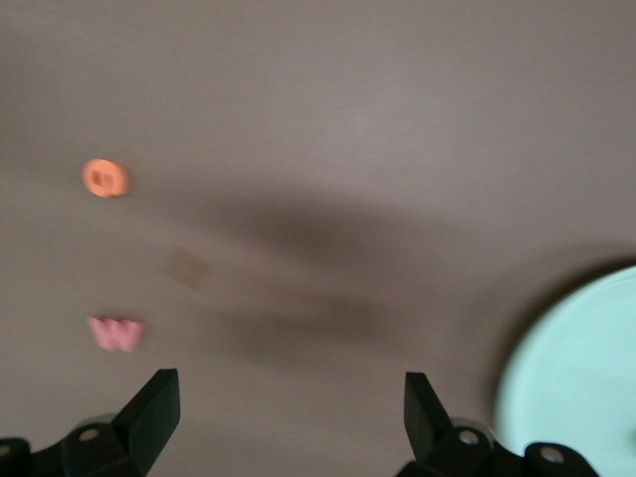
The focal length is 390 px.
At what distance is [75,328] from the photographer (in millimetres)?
290

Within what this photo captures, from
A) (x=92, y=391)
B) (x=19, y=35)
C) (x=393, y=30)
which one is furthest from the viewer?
(x=92, y=391)

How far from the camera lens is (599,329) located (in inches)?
9.81

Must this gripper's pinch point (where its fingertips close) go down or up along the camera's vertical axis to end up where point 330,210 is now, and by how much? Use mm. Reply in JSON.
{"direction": "up", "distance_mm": 80}

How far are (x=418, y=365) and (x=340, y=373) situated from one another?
5.6 centimetres

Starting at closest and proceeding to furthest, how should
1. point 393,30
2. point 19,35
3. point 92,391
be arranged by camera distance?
1. point 393,30
2. point 19,35
3. point 92,391

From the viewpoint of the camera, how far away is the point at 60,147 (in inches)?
10.45

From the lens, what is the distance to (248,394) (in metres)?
0.286

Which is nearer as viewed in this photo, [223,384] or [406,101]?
[406,101]

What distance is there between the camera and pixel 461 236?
0.251 metres

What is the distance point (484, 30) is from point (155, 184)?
0.761ft

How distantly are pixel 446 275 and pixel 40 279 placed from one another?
0.295m

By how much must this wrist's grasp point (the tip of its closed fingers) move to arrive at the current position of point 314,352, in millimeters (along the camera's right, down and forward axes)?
(7, 21, 111)

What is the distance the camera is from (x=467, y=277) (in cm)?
25.5

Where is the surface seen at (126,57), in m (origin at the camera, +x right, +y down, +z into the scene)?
(-0.127, -0.120, 0.250)

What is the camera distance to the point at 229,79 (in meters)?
0.247

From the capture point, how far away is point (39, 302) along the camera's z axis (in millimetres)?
288

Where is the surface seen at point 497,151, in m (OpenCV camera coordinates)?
(0.111, -0.056, 0.240)

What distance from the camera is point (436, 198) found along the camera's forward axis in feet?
0.816

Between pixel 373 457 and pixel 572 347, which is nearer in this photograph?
pixel 572 347

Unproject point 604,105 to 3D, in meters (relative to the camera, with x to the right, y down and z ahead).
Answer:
(0.172, -0.081, 0.230)

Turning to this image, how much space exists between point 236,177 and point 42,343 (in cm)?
20.3

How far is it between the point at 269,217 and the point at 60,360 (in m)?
0.203

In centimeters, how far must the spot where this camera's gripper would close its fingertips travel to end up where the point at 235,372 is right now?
13.6

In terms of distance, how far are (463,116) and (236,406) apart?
25.9cm

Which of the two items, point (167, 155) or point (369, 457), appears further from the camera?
point (369, 457)

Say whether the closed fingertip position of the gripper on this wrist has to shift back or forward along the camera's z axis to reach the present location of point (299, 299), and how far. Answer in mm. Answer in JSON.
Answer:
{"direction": "forward", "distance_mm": 105}
